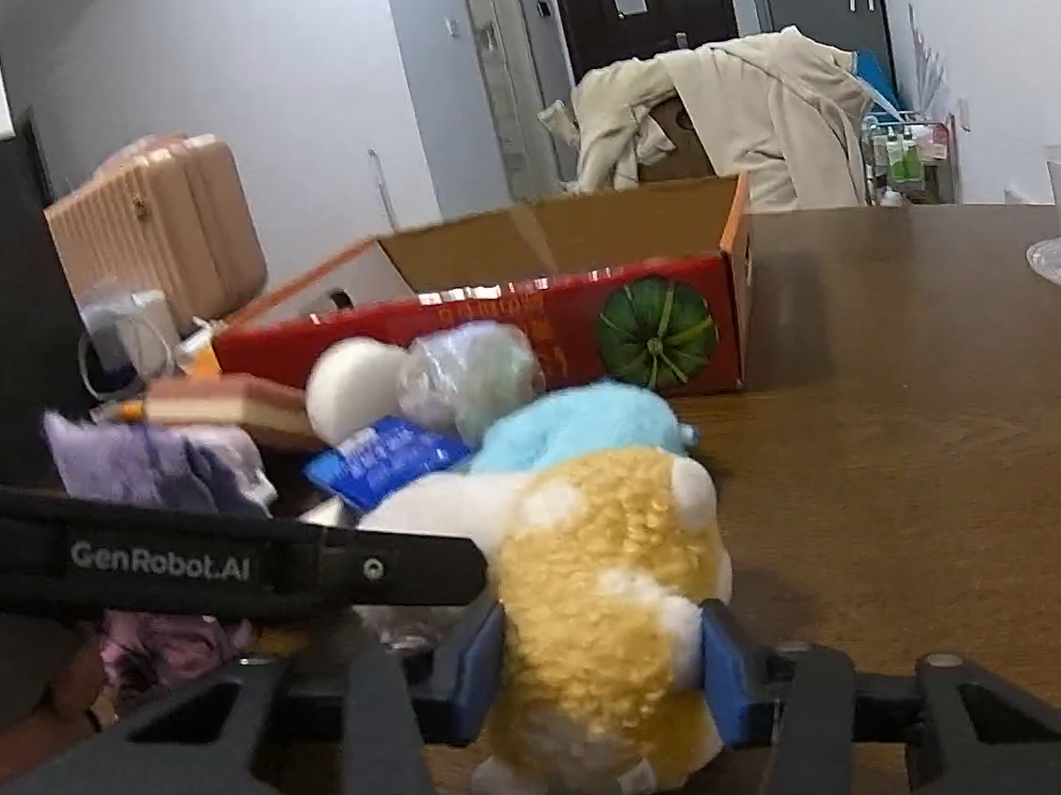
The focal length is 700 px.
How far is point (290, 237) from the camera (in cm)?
304.0
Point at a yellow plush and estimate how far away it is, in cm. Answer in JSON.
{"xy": [605, 558], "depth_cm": 14.3}
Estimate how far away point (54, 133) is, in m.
2.988
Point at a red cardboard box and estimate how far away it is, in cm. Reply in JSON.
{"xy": [626, 284], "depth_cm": 31.3}
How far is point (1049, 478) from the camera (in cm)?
22.9
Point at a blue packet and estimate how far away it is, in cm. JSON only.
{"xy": [392, 453], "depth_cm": 29.3}
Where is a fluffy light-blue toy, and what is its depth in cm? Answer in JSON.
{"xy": [605, 415], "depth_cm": 26.1}
